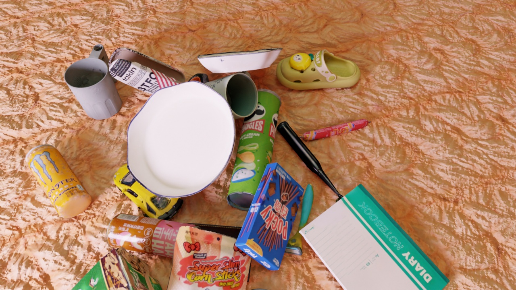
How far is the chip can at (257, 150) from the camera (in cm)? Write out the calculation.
Edges: (268, 89), (242, 210)
Physical size parallel to the image plane ≈ 23.6 cm
Apparent size = √((268 - 242)² + (210 - 89)²) = 124 px
Focal length ≈ 370 px
Distance from the camera = focal length · physical size / apparent size = 370 · 23.6 / 124 = 70.4 cm
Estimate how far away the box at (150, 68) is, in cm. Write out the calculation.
Edges: (112, 52), (184, 82)
Physical size parallel to the image plane ≈ 16.2 cm
Apparent size = √((184 - 112)² + (82 - 52)²) = 78 px
Distance from the camera = focal length · physical size / apparent size = 370 · 16.2 / 78 = 76.8 cm
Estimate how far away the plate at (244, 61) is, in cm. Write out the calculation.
Edges: (197, 57), (281, 50)
Physical size parallel to the image plane ≈ 17.4 cm
Apparent size = √((281 - 197)² + (57 - 50)²) = 84 px
Distance from the camera = focal length · physical size / apparent size = 370 · 17.4 / 84 = 76.6 cm
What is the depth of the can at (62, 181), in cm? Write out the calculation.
Edges: (34, 147), (80, 213)
Physical size parallel to the image plane ≈ 14.7 cm
Apparent size = √((80 - 34)² + (213 - 147)²) = 80 px
Distance from the camera = focal length · physical size / apparent size = 370 · 14.7 / 80 = 68.0 cm
